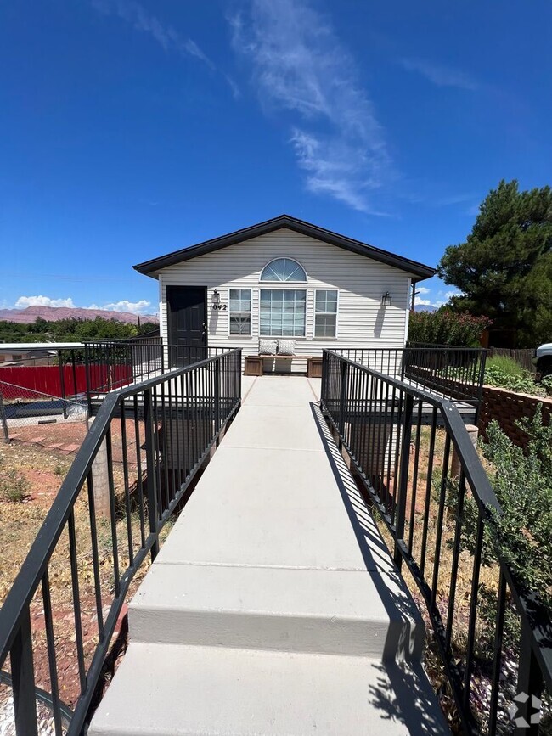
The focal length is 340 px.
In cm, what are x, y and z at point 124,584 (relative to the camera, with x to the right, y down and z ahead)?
(-67, 96, 152)

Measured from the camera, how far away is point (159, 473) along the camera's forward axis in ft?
7.10

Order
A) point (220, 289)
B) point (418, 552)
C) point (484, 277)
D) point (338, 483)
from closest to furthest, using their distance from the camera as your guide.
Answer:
1. point (338, 483)
2. point (418, 552)
3. point (220, 289)
4. point (484, 277)

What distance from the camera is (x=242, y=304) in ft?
29.9

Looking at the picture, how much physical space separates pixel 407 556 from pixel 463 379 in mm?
6757

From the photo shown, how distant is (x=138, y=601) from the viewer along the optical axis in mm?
1485

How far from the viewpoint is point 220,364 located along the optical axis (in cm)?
384

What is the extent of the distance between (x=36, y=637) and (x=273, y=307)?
7769 mm

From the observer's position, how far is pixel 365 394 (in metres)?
3.08

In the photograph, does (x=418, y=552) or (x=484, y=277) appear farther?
(x=484, y=277)

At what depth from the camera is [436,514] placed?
470cm

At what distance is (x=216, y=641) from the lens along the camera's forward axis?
1.46m

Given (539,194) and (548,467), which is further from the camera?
(539,194)

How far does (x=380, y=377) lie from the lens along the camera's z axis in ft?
7.84

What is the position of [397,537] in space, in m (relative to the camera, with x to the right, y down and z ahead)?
(0.66, 0.93, 1.88)

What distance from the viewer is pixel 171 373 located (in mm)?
2262

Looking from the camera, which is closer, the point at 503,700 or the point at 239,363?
the point at 503,700

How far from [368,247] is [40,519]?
8335 millimetres

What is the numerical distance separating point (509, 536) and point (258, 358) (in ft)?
25.7

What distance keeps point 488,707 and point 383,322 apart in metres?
8.01

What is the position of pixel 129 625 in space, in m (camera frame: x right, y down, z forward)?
(-0.62, 1.09, 1.46)

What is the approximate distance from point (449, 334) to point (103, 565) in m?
13.7

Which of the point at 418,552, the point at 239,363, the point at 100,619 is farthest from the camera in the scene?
the point at 239,363
